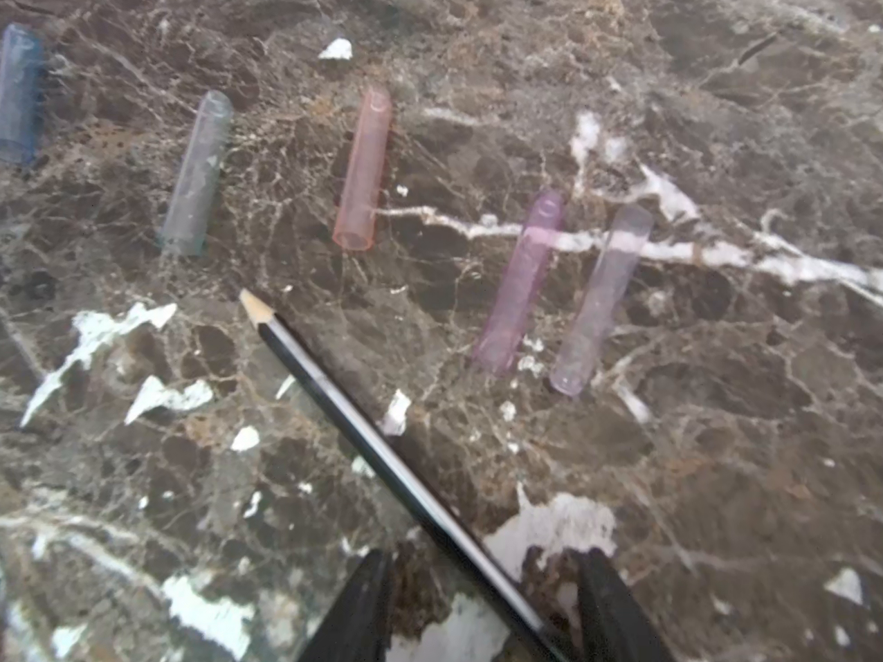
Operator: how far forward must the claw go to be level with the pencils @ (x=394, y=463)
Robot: Looks like 2.0 cm.
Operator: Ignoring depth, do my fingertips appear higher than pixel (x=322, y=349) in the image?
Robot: No.
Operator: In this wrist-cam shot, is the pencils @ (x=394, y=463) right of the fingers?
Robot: no
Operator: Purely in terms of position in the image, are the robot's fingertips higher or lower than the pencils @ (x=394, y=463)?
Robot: In the image, the robot's fingertips appear lower than the pencils @ (x=394, y=463).
